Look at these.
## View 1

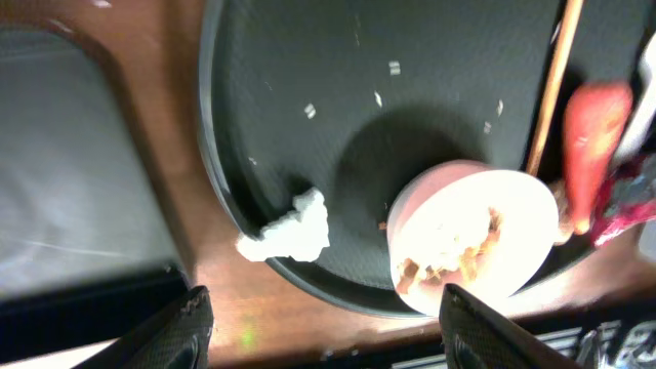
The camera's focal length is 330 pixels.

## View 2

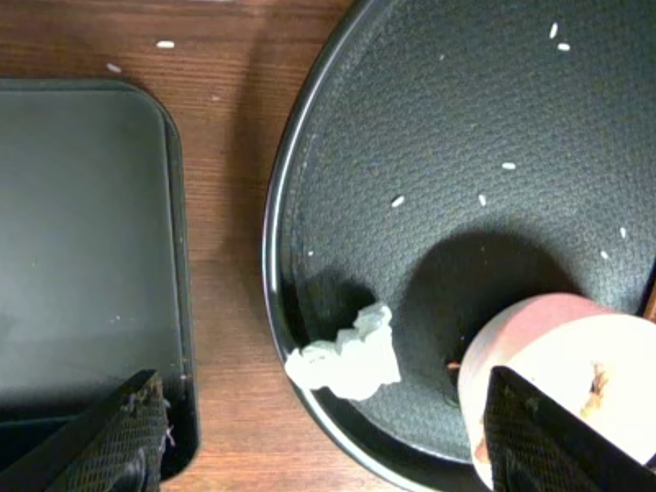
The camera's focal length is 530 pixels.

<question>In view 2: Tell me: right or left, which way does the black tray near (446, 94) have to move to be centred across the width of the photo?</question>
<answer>left</answer>
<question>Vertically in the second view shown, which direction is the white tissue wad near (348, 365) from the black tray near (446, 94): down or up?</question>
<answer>down</answer>
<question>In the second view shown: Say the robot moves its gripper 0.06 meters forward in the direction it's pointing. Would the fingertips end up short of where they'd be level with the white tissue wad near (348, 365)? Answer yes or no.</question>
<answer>yes</answer>
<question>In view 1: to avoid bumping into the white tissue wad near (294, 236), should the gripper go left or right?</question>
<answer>right</answer>
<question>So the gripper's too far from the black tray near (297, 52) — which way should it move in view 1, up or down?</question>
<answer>up</answer>
